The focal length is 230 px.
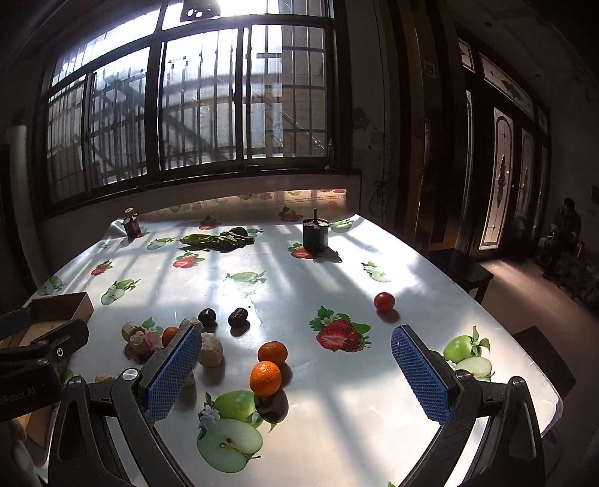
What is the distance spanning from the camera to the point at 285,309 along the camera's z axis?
0.326 m

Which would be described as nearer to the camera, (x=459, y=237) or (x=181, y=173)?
(x=181, y=173)

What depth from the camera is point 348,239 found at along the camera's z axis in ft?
1.829

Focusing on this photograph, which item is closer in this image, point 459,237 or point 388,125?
point 388,125

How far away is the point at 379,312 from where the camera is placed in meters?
0.312

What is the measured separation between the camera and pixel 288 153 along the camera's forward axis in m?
1.401

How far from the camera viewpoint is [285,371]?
8.99 inches

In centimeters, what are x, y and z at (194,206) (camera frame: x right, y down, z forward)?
(-35.0, -17.9, 72.9)

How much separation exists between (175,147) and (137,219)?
83.9 cm

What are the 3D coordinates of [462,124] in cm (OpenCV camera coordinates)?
(104.5, -84.5, 97.3)

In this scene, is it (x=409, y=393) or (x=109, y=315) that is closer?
(x=409, y=393)

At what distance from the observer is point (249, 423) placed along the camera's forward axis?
0.555 feet

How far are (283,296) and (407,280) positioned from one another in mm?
210

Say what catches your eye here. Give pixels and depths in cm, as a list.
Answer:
- red round fruit (384,302): 30.3 cm

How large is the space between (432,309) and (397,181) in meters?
1.319

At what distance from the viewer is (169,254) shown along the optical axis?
19.90 inches

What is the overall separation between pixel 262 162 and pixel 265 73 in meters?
0.633

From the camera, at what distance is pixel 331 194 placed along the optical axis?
0.747 meters
